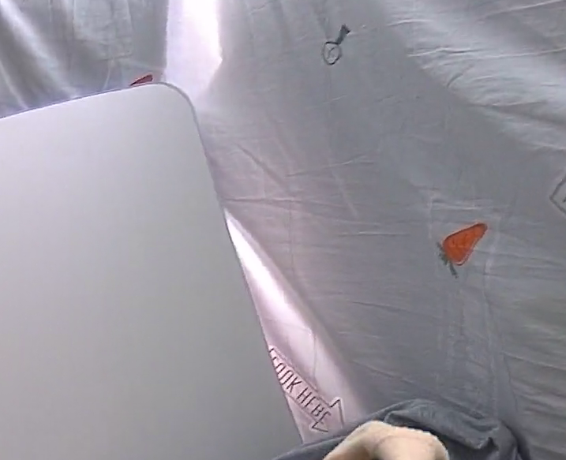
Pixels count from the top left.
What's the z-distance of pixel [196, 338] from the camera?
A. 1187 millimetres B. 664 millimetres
B. 664 millimetres
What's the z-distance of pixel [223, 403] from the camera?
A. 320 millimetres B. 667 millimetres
B. 667 millimetres
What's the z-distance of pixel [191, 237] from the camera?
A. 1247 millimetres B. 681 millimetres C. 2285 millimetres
B. 681 millimetres
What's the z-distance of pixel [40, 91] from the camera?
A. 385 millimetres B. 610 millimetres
B. 610 millimetres
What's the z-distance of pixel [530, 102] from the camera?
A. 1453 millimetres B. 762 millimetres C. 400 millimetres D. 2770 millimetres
C. 400 millimetres
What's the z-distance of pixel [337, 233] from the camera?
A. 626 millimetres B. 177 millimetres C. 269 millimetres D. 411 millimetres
A. 626 millimetres
